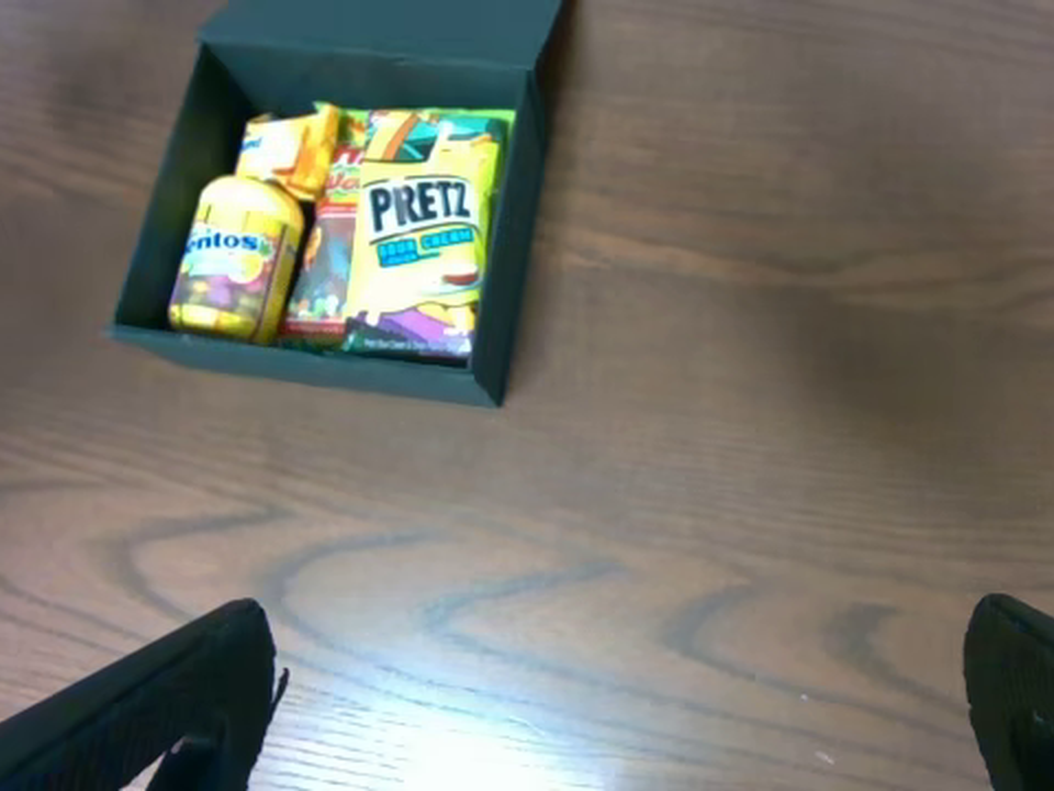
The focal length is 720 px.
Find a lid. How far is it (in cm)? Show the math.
Position in the image: (490, 42)
Opposite edges: (200, 34), (547, 34)
Size in the image = 547 - 200 = 347 px
Real size ≈ 20.0 cm
Depth = focal length × real size / size in the image = 720 × 20.0 / 347 = 41.5 cm
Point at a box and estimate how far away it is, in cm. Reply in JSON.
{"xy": [354, 53], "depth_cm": 40.2}
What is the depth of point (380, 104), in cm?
44.4
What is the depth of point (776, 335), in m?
0.441
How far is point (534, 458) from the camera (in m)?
0.427
